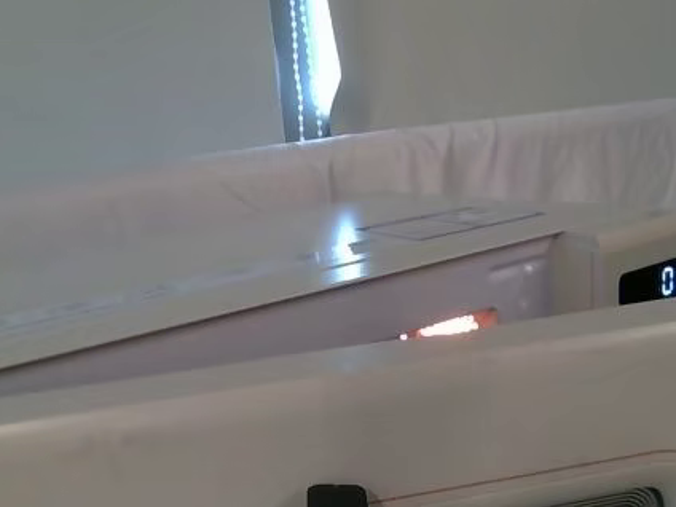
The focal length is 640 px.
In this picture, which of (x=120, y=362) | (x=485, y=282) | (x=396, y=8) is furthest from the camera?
(x=396, y=8)

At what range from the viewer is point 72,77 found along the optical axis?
69.9cm

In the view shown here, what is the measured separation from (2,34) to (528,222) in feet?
1.961

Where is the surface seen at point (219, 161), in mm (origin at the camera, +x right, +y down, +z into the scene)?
(-104, -80, 551)

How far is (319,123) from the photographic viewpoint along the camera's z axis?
0.841 metres

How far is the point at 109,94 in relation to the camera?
0.720m

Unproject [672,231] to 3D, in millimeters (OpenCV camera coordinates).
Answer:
(173, -11, 338)

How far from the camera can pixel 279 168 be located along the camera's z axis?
1.872 ft

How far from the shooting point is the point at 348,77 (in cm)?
85.0

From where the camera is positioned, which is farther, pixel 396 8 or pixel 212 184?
pixel 396 8

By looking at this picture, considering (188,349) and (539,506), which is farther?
(188,349)

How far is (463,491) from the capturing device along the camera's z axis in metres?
0.176

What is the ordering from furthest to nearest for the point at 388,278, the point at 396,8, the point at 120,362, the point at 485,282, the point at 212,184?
the point at 396,8
the point at 212,184
the point at 485,282
the point at 388,278
the point at 120,362

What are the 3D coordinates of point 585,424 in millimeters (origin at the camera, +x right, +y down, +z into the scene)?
(69, 48, 180)

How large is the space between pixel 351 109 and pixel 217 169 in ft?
1.172

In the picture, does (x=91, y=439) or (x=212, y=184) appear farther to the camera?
(x=212, y=184)

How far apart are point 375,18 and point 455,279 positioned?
0.658 meters

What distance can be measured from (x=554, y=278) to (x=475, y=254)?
5.4 cm

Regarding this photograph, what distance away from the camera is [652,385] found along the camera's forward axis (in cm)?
18.1

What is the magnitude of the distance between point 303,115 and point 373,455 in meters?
0.704

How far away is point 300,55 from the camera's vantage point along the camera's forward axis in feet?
2.682

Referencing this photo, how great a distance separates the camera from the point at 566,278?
0.315 metres

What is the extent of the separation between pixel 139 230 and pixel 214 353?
0.320 m
